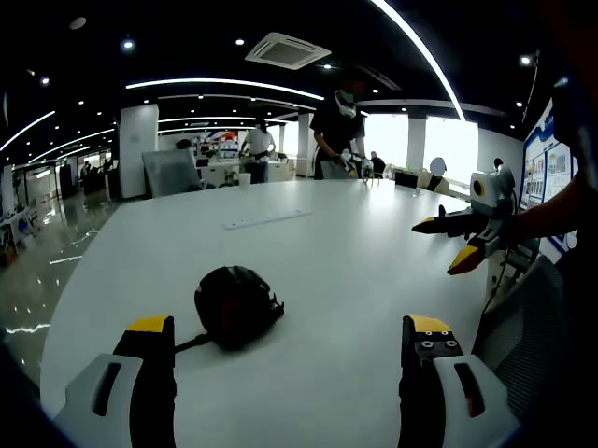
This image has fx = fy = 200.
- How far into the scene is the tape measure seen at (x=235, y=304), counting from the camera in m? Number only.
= 0.182
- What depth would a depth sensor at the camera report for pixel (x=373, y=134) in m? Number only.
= 5.296
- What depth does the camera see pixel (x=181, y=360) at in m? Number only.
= 0.164
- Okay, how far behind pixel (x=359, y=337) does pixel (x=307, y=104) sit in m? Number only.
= 4.781
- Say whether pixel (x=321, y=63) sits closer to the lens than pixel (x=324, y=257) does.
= no
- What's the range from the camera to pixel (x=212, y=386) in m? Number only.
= 0.143
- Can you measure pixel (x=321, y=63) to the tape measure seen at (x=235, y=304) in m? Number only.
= 4.415
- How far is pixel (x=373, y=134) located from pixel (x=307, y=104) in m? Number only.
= 2.214
